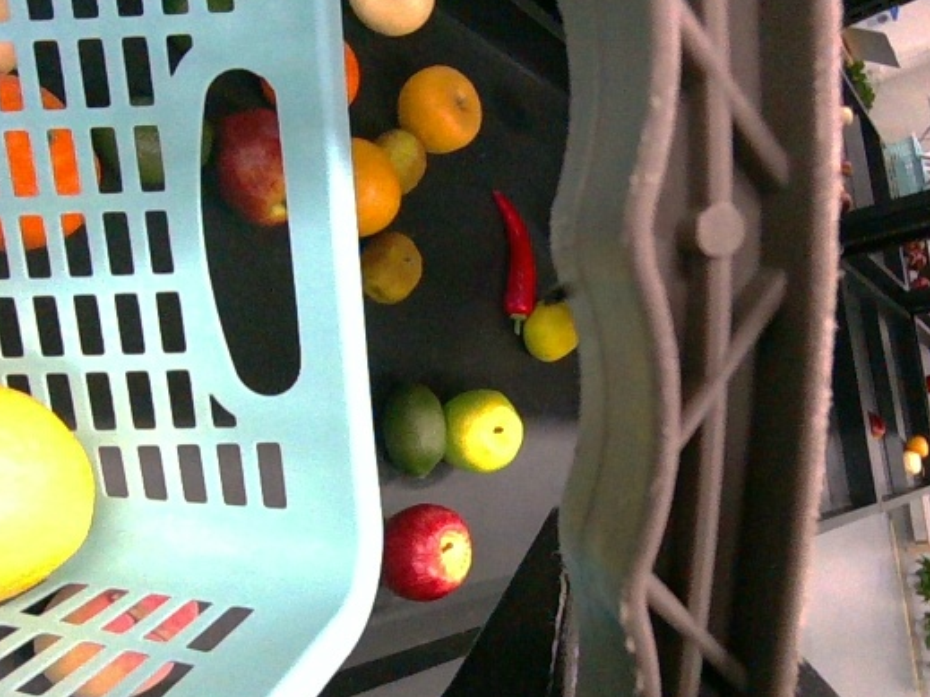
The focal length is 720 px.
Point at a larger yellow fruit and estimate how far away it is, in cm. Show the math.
Pixel: (17, 493)
Endpoints: (34, 398), (34, 586)
Span in pixels = 586 - 398 = 188 px
Real span ≈ 5.9 cm
Depth = focal length · real span / span in pixels = 720 · 5.9 / 188 = 22.6 cm
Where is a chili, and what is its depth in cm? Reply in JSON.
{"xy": [518, 257], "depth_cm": 78.6}
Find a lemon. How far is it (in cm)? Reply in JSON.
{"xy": [549, 330], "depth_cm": 75.9}
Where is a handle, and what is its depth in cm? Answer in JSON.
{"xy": [706, 235], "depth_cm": 6.4}
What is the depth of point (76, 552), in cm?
24.5
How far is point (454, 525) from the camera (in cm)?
57.4
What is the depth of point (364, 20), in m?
0.651
